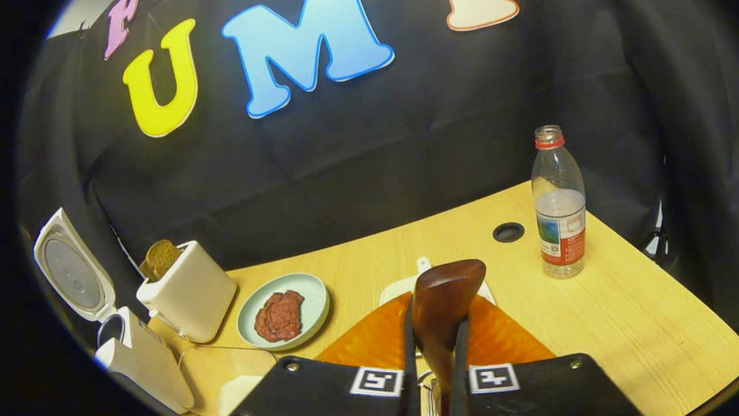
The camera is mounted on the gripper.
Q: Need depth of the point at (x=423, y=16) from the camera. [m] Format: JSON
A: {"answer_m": 0.440}
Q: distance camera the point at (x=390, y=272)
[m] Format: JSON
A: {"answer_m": 0.467}
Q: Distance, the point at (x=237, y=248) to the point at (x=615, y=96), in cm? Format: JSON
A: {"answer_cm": 103.1}
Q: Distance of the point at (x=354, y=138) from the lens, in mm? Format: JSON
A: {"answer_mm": 570}
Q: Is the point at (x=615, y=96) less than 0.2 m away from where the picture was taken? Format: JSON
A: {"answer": false}
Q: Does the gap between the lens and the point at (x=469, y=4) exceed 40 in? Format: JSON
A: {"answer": false}
